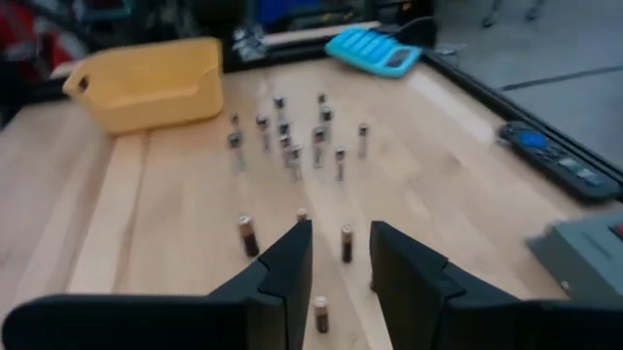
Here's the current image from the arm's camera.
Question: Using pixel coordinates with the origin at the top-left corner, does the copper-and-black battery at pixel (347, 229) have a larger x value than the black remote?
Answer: no

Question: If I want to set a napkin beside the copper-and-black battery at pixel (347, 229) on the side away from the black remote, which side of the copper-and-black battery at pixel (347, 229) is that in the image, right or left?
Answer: left

